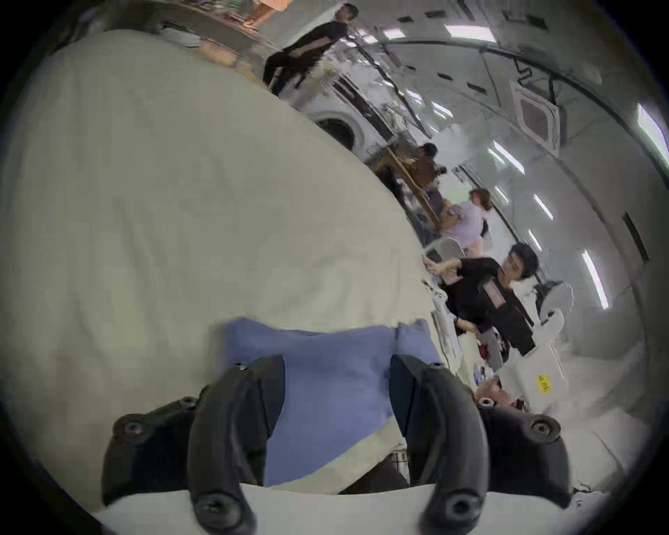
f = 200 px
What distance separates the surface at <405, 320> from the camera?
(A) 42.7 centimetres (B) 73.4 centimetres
A
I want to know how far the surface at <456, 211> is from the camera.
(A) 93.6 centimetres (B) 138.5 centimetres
B
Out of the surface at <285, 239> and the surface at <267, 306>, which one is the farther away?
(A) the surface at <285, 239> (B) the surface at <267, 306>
A
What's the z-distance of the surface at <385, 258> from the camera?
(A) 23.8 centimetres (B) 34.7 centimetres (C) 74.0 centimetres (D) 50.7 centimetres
D
